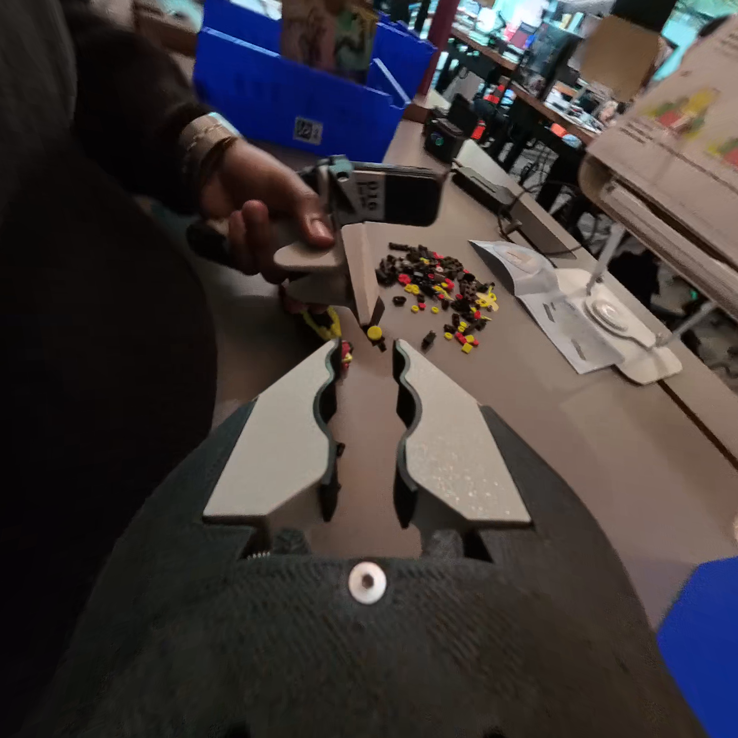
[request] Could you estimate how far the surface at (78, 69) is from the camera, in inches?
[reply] Close to 7.7 in.
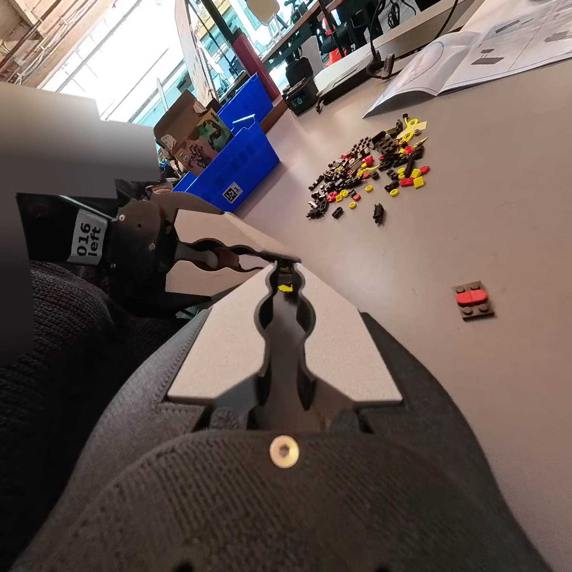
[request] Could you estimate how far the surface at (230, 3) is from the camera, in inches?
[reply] Close to 163.2 in.
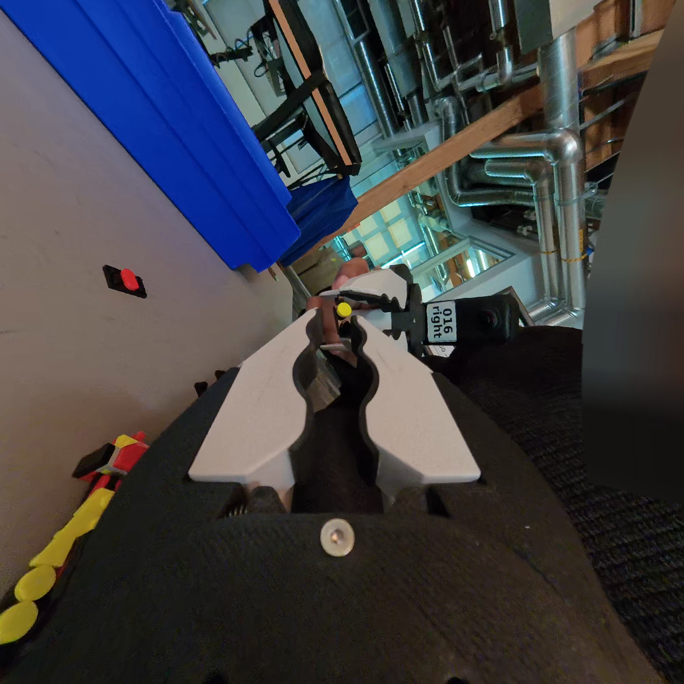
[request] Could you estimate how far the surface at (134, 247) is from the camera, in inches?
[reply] Close to 8.5 in.
